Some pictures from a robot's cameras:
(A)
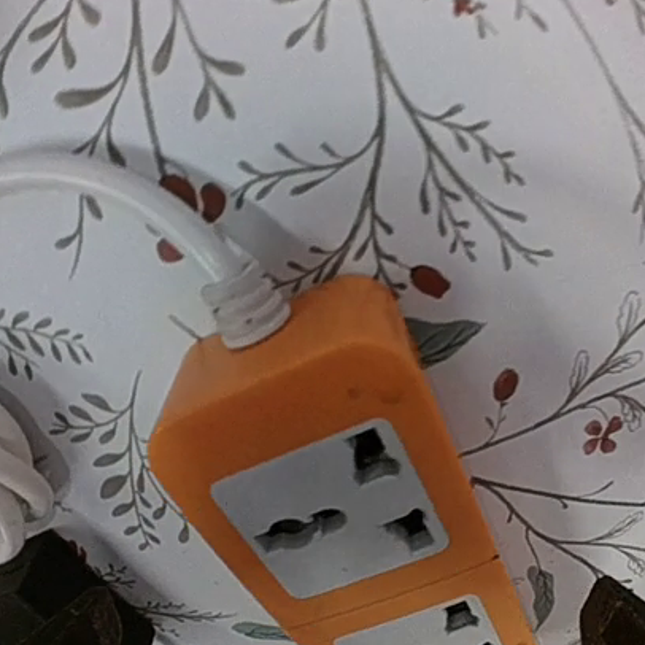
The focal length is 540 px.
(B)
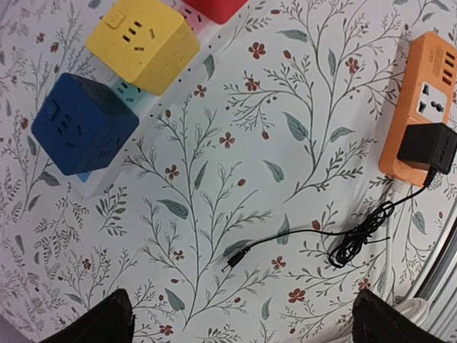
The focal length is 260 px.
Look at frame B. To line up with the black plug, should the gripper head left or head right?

Right

